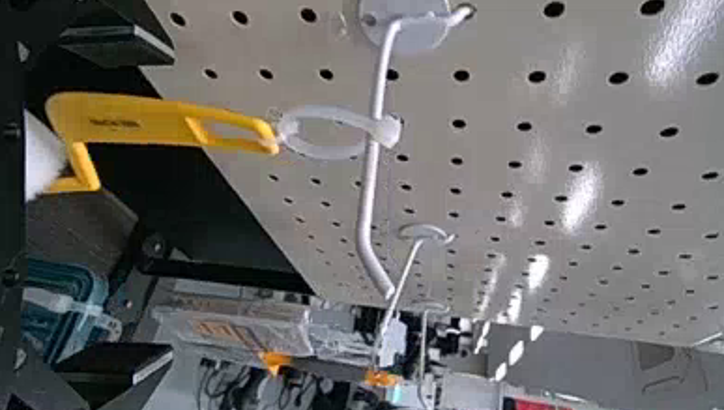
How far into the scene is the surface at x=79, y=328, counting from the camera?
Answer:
About 0.185 m.
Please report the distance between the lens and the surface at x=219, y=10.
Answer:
About 0.159 m.
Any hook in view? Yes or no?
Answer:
Yes.
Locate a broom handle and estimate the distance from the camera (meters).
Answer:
I can't answer that: there isn't a broom handle in the photo.
